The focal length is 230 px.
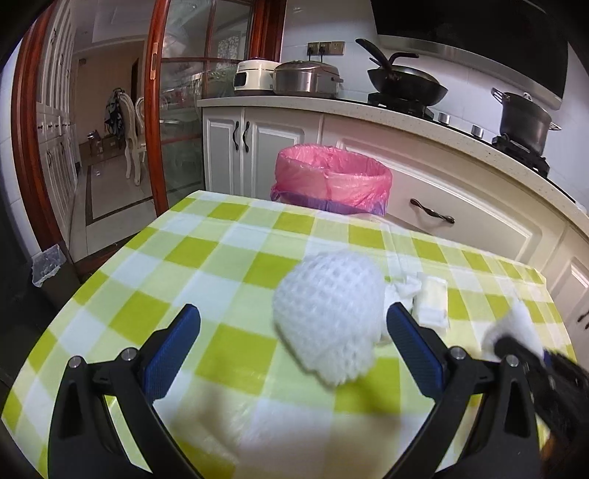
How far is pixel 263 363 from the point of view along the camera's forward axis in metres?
0.166

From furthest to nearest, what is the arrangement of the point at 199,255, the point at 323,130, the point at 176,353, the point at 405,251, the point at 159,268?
the point at 323,130, the point at 405,251, the point at 199,255, the point at 159,268, the point at 176,353

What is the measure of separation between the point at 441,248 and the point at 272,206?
30.6 centimetres

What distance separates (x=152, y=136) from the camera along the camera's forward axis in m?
0.940

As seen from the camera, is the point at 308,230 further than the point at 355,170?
No

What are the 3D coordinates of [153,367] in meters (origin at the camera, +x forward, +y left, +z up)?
(0.062, 0.051, -0.045)

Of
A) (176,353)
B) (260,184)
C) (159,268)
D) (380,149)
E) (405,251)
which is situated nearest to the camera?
(176,353)

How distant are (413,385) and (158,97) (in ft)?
4.527

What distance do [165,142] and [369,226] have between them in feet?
4.020

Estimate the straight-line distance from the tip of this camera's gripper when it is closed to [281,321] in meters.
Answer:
0.038

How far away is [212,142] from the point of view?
101.1cm

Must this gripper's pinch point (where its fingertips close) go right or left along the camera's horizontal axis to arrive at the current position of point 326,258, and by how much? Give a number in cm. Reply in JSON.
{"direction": "right", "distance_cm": 2.3}

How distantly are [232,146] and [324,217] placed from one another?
0.734m

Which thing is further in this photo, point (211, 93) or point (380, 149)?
point (211, 93)

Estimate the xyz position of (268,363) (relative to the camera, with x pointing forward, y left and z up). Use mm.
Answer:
(166, 20, -98)

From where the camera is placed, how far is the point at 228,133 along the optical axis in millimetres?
897

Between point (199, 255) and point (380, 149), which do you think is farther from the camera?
point (380, 149)

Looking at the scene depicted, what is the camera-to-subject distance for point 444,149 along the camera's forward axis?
1.313 feet

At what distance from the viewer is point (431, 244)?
13.31 inches

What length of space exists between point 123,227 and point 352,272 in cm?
176.2

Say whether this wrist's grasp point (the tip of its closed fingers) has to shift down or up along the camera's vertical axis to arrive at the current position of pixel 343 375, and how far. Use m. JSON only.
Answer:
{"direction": "down", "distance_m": 0.049}

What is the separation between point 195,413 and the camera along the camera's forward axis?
0.120 m

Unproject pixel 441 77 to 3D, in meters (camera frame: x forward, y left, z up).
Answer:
(0.652, -0.668, 0.746)

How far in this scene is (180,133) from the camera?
43.48 inches

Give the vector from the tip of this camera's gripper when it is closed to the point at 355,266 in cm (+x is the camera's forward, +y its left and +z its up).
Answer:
(1.7, -4.2, 1.9)

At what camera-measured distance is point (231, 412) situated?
12.7 cm

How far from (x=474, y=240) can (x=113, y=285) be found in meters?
0.696
